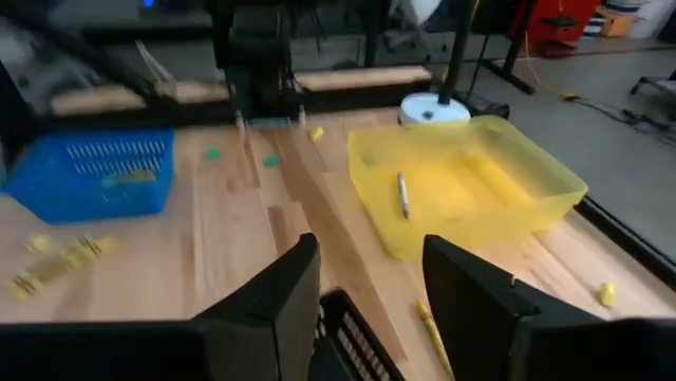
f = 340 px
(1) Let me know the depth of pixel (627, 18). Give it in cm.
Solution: 410.7 cm
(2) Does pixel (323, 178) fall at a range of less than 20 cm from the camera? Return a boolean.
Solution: false
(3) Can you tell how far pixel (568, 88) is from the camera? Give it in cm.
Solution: 299.6 cm
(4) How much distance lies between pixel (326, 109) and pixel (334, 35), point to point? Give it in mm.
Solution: 3118 mm
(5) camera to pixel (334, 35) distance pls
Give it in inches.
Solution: 134.8 in
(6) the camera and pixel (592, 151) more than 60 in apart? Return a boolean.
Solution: true
